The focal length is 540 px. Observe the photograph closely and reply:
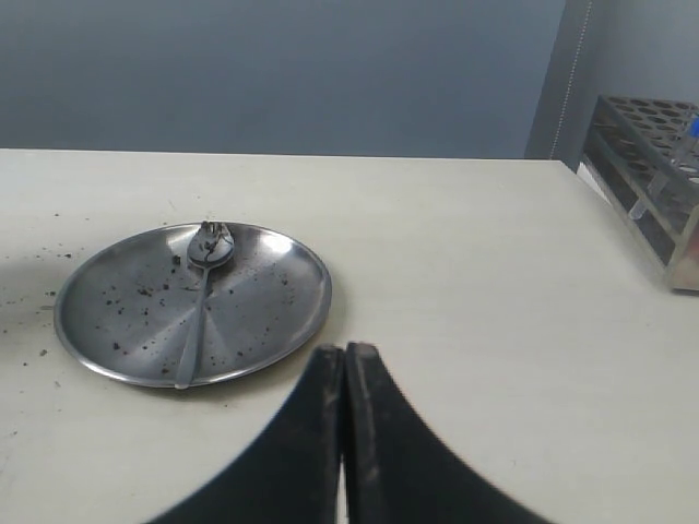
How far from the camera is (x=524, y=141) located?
3.299 feet

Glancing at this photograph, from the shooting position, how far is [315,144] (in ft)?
3.156

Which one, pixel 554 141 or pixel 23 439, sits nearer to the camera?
pixel 23 439

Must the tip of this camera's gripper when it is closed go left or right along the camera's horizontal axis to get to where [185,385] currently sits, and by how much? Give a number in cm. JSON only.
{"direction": "left", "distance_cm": 10.3}

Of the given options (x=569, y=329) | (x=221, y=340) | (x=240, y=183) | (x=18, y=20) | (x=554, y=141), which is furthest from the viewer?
(x=554, y=141)

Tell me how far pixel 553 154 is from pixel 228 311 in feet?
2.654

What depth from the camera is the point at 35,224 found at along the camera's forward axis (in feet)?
1.685

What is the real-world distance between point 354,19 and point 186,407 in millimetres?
700

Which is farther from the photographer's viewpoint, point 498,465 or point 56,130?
point 56,130

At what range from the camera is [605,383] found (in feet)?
1.275

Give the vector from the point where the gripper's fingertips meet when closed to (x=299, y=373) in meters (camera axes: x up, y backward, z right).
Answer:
(-0.062, -0.257, -0.033)

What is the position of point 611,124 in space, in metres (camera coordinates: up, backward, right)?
(0.135, -0.637, 0.308)

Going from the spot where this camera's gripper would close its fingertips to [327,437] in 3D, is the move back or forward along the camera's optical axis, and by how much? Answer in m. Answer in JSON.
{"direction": "back", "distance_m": 0.040}

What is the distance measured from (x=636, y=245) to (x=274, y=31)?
2.015 feet

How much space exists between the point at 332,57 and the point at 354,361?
84.9 cm

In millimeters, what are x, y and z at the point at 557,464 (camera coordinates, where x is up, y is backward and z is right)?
(-137, -331, 127)

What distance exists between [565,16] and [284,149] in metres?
0.517

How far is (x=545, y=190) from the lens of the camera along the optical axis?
64.4cm

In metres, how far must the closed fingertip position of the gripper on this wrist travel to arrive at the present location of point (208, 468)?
0.232

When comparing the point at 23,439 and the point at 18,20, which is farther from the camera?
the point at 18,20

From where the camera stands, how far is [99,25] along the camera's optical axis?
0.827m

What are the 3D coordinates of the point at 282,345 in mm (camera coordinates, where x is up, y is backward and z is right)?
(-75, -384, -47)

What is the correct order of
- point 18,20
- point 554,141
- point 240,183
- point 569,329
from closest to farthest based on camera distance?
point 569,329, point 240,183, point 18,20, point 554,141

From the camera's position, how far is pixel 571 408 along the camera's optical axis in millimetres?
367

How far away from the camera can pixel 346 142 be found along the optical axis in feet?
3.167

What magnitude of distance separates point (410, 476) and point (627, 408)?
14.29 inches

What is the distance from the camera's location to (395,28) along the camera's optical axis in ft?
2.875
